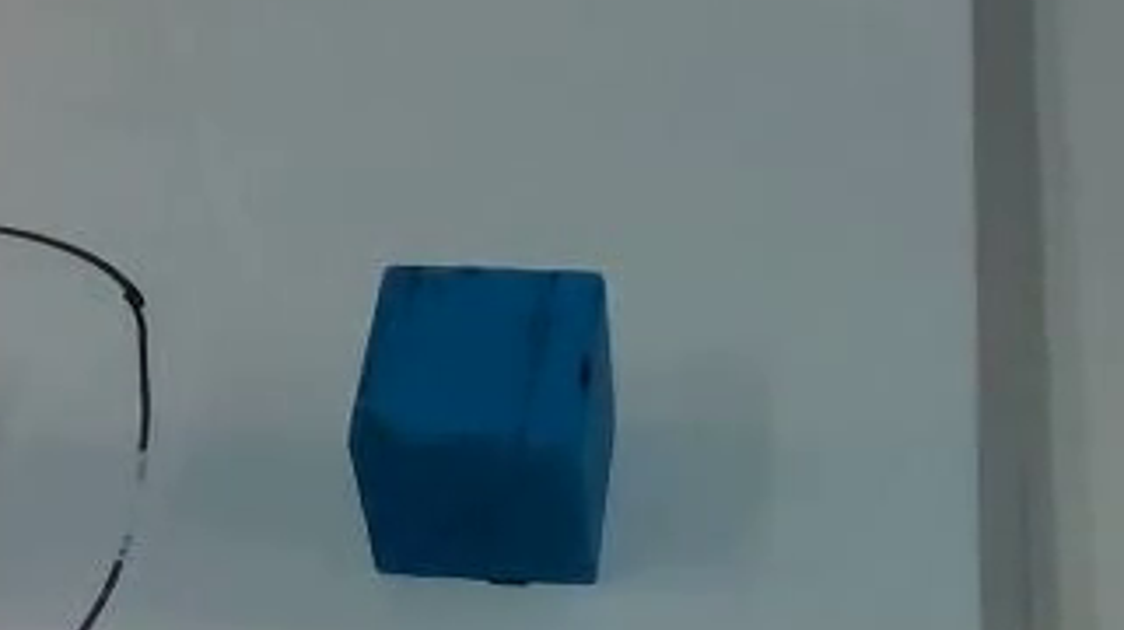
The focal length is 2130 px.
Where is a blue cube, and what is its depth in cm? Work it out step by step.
Location: (488, 428)
Endpoints: (483, 267), (483, 579)
Size in pixels = 579 - 267 = 312 px
True size: about 6.8 cm
Distance from the camera = focal length * true size / size in pixels = 2130 * 6.8 / 312 = 46.4 cm
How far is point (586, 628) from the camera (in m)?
0.461
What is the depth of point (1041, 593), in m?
0.464
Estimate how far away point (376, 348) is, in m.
0.448
